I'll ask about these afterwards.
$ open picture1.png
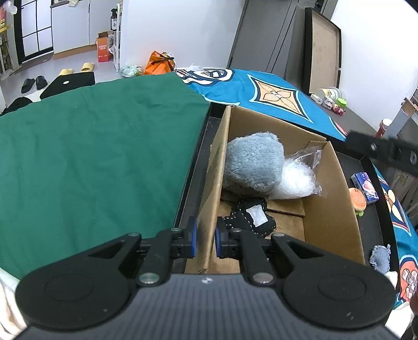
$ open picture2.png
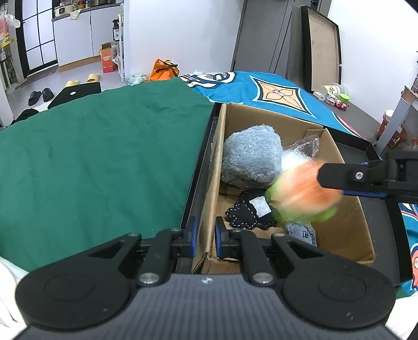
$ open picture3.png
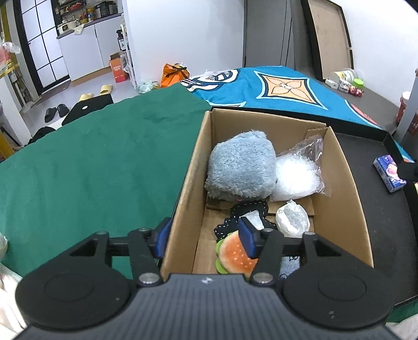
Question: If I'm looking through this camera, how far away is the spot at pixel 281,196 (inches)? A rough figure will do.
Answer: 8 inches

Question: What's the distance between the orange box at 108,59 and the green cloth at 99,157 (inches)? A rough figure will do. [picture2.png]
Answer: 69 inches

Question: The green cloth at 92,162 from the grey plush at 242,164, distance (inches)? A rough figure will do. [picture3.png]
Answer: 11 inches

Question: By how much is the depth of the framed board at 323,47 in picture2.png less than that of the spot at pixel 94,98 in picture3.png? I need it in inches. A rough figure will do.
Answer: 14 inches

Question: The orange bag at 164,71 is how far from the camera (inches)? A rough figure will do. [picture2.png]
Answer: 45 inches

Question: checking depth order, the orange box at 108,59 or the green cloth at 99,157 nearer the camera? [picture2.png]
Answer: the green cloth

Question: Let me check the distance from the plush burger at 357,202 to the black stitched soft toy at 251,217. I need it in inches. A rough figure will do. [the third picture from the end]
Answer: 8 inches

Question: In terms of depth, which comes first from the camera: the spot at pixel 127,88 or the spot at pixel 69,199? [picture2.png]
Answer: the spot at pixel 69,199

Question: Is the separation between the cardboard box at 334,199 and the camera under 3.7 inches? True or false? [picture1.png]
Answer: false

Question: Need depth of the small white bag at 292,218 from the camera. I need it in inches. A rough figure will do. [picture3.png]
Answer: 7 inches

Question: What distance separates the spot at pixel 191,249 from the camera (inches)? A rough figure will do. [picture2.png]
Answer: 4 inches

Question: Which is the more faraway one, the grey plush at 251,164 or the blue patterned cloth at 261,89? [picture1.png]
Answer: the blue patterned cloth

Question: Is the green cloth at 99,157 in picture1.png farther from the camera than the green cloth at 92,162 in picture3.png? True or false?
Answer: false

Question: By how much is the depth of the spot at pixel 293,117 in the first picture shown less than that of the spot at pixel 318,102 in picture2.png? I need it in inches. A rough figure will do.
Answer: 3 inches

